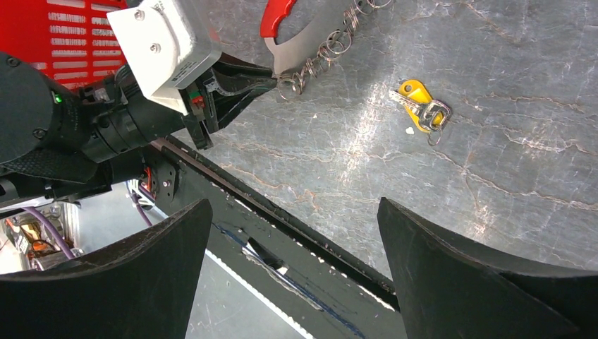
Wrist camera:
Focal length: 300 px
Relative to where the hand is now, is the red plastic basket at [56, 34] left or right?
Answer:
left
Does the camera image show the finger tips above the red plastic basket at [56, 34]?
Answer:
no
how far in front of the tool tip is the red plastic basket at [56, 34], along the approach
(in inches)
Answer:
~11.5in
